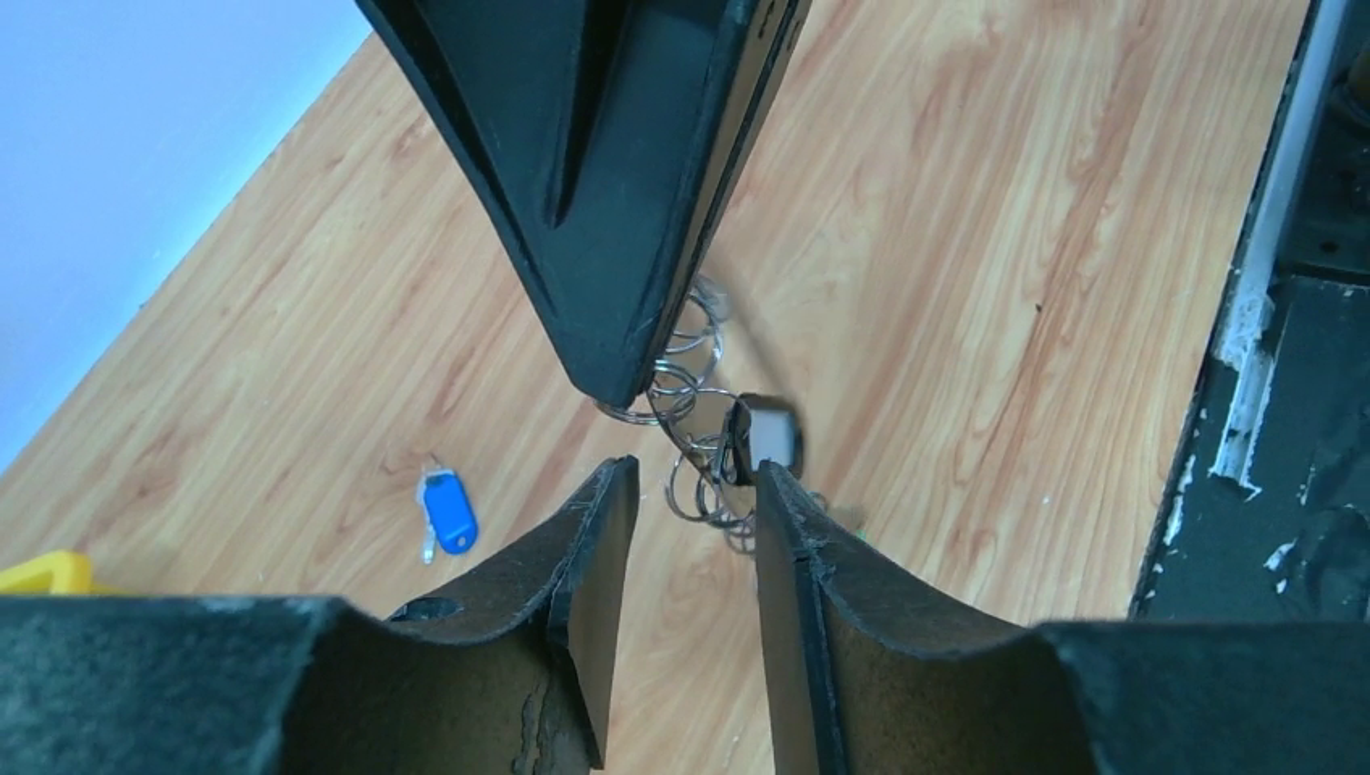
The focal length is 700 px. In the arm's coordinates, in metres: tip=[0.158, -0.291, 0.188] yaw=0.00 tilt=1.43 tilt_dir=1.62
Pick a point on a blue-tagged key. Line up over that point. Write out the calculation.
Blue-tagged key: pixel (445, 501)
Where the gripper would land: (823, 636)
Offset right in the image ~ -0.198 m
Offset up in the image ~ 0.079 m
Image right, in the arm's axes = (cos(yaw), sin(yaw)) = (cos(0.00), sin(0.00)) = (1.000, 0.000)
Image up, in the arm's axes = (-sin(yaw), cos(yaw)) = (0.000, 1.000)
Move = offset right * image right + offset up * image up = -0.198 * (1.000, 0.000) + 0.079 * (0.000, 1.000) = (-0.198, 0.079) m
Goal = tip + move = (0.158, -0.291) + (-0.198, 0.079) = (-0.040, -0.212) m
Length of the move = sqrt((-0.198)**2 + 0.079**2) = 0.213 m
Lined up before moving (within 0.02 m)? 0.213 >= 0.02, so no
